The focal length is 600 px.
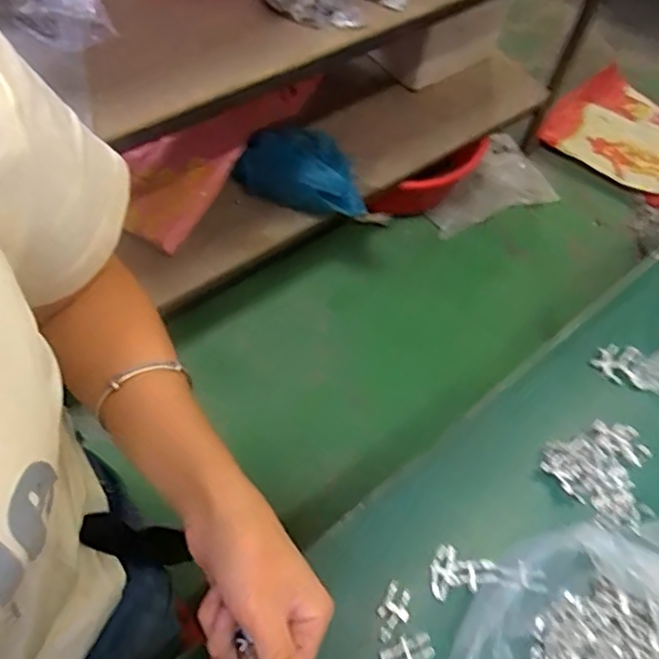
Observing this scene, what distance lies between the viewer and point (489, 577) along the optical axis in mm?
393

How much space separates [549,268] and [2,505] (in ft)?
4.94

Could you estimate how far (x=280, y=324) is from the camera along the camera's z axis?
137.2cm

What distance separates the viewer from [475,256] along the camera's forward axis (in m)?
1.54

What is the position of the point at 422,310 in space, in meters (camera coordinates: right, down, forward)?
(0.224, -0.045, 1.444)

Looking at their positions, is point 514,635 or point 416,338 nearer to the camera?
point 514,635

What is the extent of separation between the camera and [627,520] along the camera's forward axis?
1.381 feet

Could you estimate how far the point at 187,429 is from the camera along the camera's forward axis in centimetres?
34.3

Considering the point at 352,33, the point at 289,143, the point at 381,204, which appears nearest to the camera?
the point at 352,33

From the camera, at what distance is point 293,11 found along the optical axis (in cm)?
91.2

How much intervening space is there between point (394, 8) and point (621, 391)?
2.442 ft

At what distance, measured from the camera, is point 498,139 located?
166.2 cm

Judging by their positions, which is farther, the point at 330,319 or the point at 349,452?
the point at 330,319

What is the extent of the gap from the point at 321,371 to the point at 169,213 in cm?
46.6

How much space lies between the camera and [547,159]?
5.479 ft

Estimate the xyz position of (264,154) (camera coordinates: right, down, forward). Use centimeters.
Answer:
(-12.6, -33.7, 115.2)

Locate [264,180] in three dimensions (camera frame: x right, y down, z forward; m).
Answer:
(-0.127, -0.291, 1.165)

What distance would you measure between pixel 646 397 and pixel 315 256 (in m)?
1.05

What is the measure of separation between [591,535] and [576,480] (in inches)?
1.47

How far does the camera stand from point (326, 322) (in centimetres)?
139.4

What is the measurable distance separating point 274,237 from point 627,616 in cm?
95.0

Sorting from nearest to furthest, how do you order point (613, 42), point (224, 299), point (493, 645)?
point (493, 645)
point (224, 299)
point (613, 42)

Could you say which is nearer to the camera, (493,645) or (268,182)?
(493,645)
